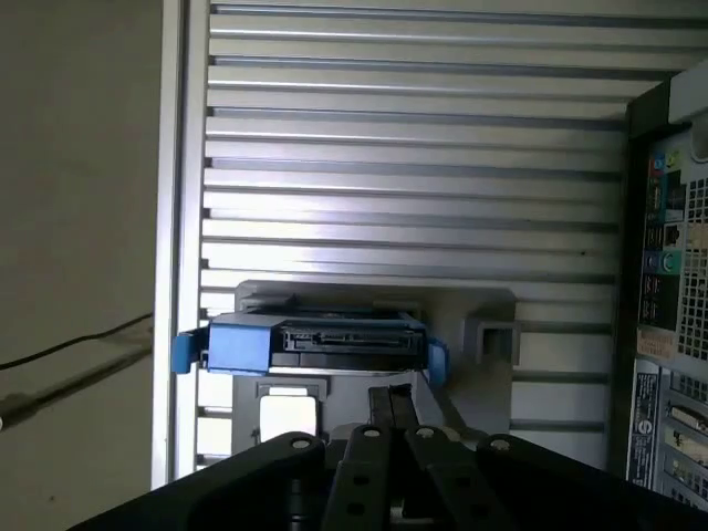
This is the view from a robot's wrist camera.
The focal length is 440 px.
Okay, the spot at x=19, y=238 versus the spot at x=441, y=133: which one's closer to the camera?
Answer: The spot at x=441, y=133 is the nearer one.
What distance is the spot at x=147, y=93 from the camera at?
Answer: 1157 mm.
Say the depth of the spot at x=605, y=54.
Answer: 344 mm from the camera.
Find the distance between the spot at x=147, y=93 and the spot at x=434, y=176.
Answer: ~1092 mm
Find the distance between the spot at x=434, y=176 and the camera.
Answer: 346 mm.
